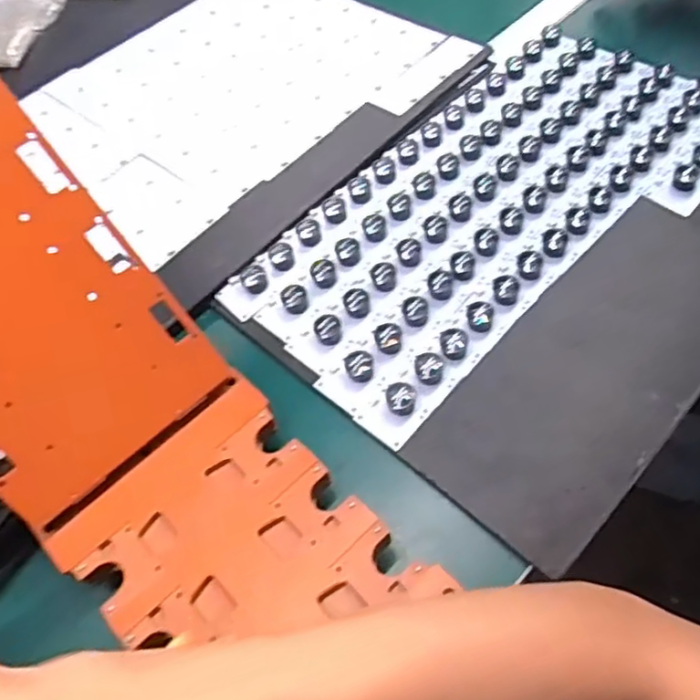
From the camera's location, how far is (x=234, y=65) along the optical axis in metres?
0.740

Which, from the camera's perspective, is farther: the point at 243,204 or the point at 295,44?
the point at 295,44

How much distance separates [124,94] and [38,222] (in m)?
0.372

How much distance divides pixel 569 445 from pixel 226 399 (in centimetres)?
24.9

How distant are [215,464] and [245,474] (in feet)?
0.076

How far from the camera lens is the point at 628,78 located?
0.646m

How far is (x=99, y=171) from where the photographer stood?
674 millimetres

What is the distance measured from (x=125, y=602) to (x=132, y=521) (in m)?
0.053

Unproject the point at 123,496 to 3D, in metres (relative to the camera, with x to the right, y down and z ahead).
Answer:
(-0.152, 0.100, 0.453)

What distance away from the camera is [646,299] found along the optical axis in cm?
49.5

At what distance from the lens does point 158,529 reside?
0.438m

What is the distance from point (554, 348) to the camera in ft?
1.600

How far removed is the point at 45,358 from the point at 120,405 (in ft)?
0.183

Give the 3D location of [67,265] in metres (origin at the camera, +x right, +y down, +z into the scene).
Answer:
(-0.178, -0.053, 0.431)

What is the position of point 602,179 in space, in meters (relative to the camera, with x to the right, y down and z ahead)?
(0.229, -0.154, 0.578)

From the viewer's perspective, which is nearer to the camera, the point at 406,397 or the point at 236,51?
the point at 406,397

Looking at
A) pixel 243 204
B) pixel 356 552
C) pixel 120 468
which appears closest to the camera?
pixel 356 552

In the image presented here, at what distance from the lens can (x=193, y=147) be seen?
674 millimetres

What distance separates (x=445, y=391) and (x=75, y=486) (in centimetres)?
26.5

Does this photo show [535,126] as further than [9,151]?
Yes

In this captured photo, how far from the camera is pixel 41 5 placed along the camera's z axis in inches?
34.00

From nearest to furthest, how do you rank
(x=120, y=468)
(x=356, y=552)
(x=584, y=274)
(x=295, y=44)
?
(x=356, y=552) → (x=120, y=468) → (x=584, y=274) → (x=295, y=44)

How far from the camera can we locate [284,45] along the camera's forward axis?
2.479ft
